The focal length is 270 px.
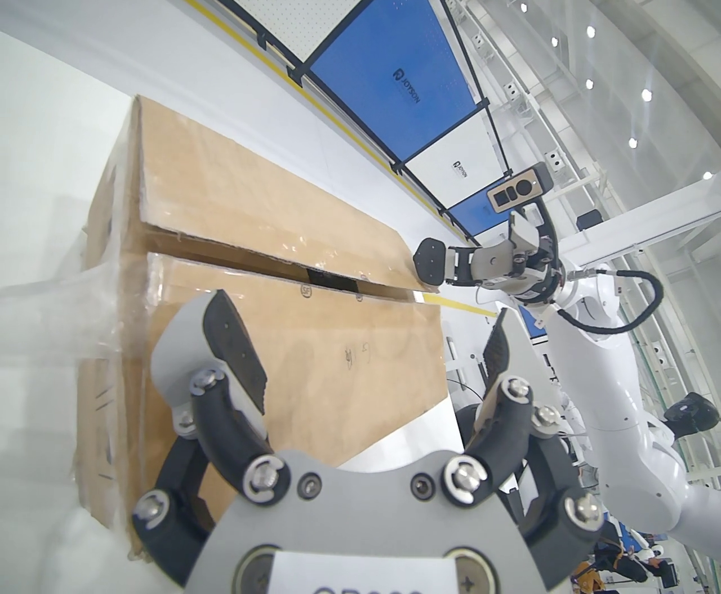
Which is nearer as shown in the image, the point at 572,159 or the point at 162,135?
the point at 162,135

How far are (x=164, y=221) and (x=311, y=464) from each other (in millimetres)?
124

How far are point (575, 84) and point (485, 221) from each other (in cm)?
336.0

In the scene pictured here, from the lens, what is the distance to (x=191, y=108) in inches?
46.51

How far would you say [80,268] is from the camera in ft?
0.738

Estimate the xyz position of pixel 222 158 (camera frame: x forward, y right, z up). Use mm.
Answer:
(179, -97, 95)

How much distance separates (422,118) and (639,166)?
4590 mm

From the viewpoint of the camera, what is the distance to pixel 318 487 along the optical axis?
60 millimetres

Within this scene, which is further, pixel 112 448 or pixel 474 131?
pixel 474 131

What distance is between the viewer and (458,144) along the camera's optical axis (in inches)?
120.02

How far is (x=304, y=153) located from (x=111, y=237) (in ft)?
6.249

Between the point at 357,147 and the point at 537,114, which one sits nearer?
the point at 357,147

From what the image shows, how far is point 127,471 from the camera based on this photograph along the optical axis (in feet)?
0.332

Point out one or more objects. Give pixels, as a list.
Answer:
- thin dark slit [332,280]

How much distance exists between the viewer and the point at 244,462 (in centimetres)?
6.7

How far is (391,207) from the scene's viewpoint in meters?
2.658

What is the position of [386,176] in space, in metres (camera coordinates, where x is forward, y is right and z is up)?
(2.867, 0.232, 1.297)

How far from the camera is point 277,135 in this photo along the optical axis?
1.609 metres
